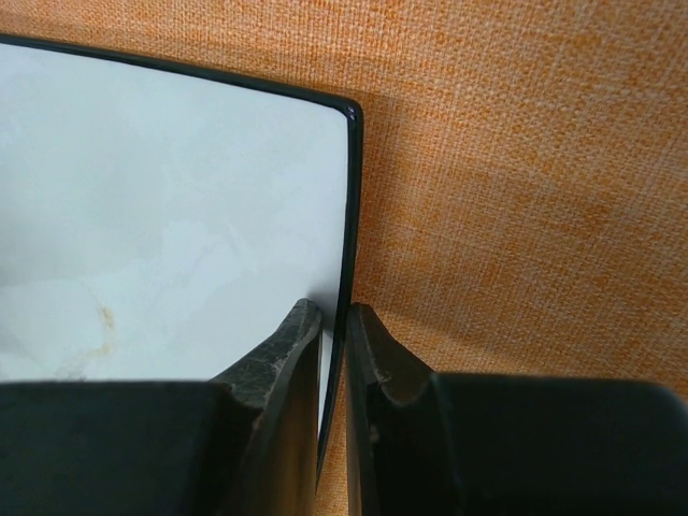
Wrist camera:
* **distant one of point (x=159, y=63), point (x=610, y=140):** Point (x=159, y=63)
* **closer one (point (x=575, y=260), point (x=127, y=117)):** Point (x=575, y=260)
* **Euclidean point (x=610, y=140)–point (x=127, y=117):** 159 mm
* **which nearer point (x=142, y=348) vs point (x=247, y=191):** Point (x=247, y=191)
